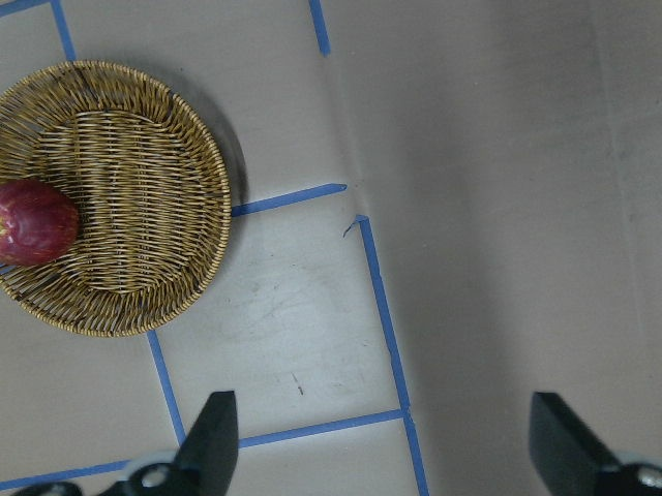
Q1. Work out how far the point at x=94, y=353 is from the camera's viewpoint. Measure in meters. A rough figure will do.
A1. 0.49 m

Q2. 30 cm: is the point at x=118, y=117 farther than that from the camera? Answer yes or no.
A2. yes

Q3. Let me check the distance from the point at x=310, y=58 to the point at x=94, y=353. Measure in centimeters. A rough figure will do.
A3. 36 cm

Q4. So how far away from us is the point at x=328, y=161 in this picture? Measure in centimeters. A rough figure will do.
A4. 45 cm

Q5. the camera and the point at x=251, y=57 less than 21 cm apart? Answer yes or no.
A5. no

